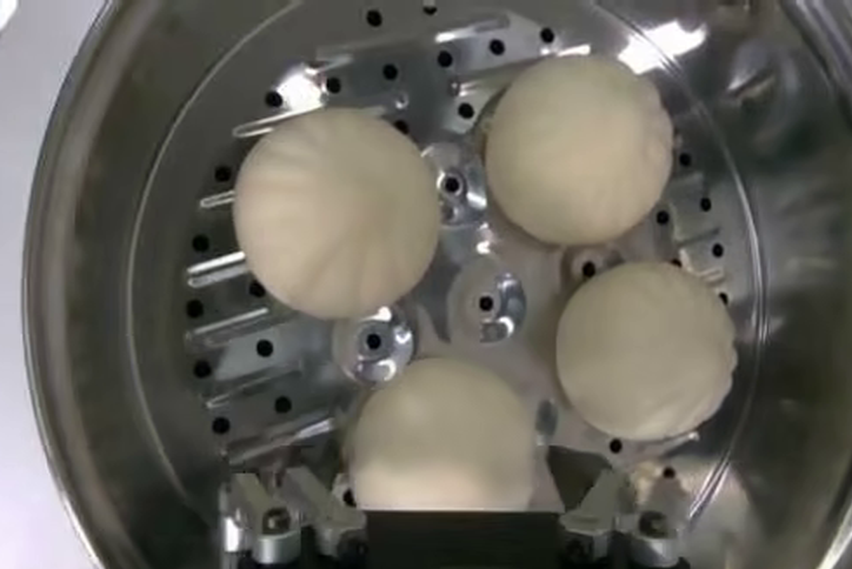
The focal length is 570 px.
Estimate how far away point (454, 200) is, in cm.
23.8
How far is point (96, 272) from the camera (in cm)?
17.7
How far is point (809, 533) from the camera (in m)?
0.211
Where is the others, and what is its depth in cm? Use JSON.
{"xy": [336, 209], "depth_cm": 18.0}
